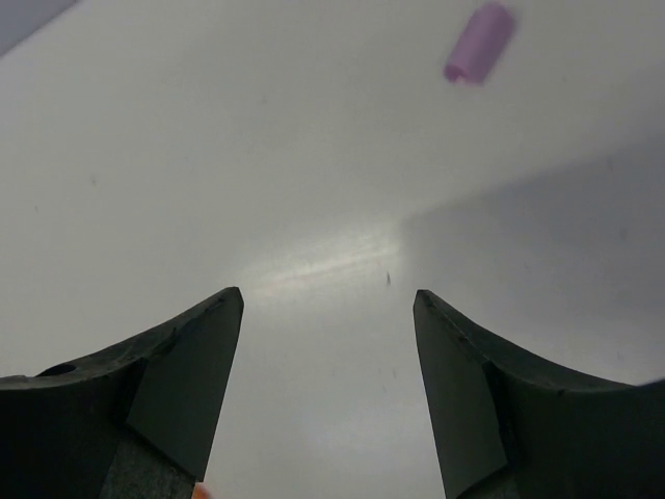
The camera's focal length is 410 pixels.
Please report the distance between the lens and point column 524, row 364.
About 3.2 inches
quick check: point column 186, row 361 or point column 190, row 247 closer to cam?
Point column 186, row 361
Compared with point column 516, row 74, is point column 214, row 334 farther from the camera? Return a boolean.
False
Range to point column 401, row 476?
About 11.5 inches
Give an estimate of the distance between point column 401, row 476 and point column 190, row 247.
About 9.3 inches
distance from camera to point column 447, row 371?
About 4.0 inches
What's the spatial distance between point column 186, row 361 and point column 214, row 334?
About 0.8 inches
If I drew a straight line from point column 447, row 371 to point column 516, row 74, how long would it be?
About 8.2 inches
